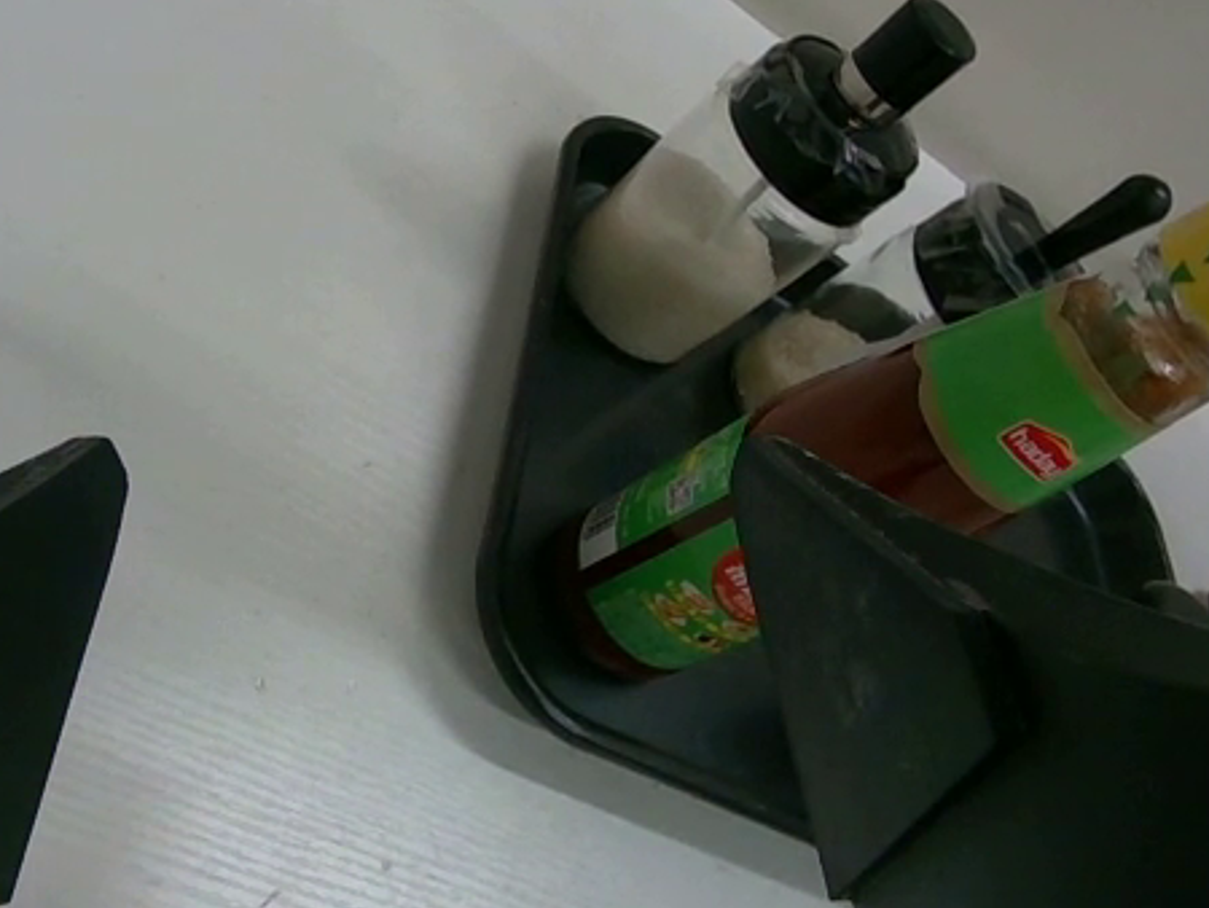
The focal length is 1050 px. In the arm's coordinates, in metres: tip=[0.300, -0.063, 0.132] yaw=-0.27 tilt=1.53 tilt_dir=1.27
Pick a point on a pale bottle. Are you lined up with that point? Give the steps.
Pale bottle: pixel (705, 210)
Spot straight below the gripper: (141, 691)
Gap right in the image: about 0.125 m
Gap up in the image: about 0.150 m
Image right, in the arm's axes = (cos(yaw), sin(yaw)) = (cos(-0.27), sin(-0.27)) = (0.964, -0.267)
Image up, in the arm's axes = (-sin(yaw), cos(yaw)) = (0.267, 0.964)
Move = gap right * image right + gap up * image up = 0.125 * (0.964, -0.267) + 0.150 * (0.267, 0.964) = (0.161, 0.111) m
New position = tip + move = (0.300, -0.063) + (0.161, 0.111) = (0.461, 0.048) m
Length of the move = sqrt(0.161^2 + 0.111^2) = 0.196 m
Lined up (within 0.02 m)? 0.196 >= 0.02, so no
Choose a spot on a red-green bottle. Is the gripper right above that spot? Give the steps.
Red-green bottle: pixel (879, 441)
Spot straight below the gripper: (141, 691)
Gap right in the image: about 0.111 m
Gap up in the image: about 0.039 m
Image right, in the arm's axes = (cos(yaw), sin(yaw)) = (cos(-0.27), sin(-0.27)) = (0.964, -0.267)
Image up, in the arm's axes = (-sin(yaw), cos(yaw)) = (0.267, 0.964)
Move = gap right * image right + gap up * image up = 0.111 * (0.964, -0.267) + 0.039 * (0.267, 0.964) = (0.117, 0.008) m
New position = tip + move = (0.300, -0.063) + (0.117, 0.008) = (0.417, -0.055) m
Length of the move = sqrt(0.117^2 + 0.008^2) = 0.117 m
Lined up (within 0.02 m)? 0.117 >= 0.02, so no
